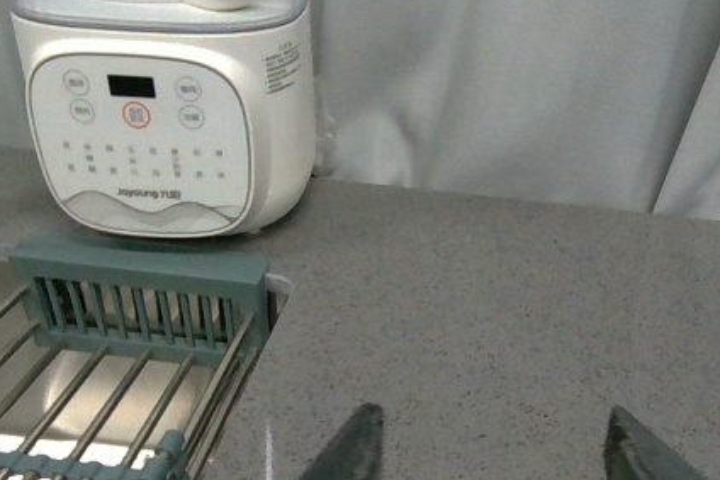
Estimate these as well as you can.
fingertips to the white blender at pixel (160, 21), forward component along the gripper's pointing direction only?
39 cm or so.
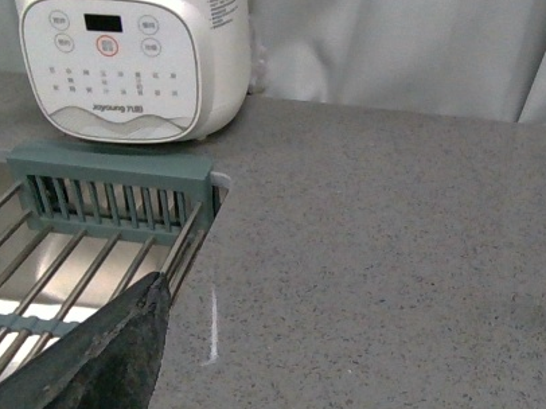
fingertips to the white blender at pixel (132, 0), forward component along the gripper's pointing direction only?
38 cm or so.
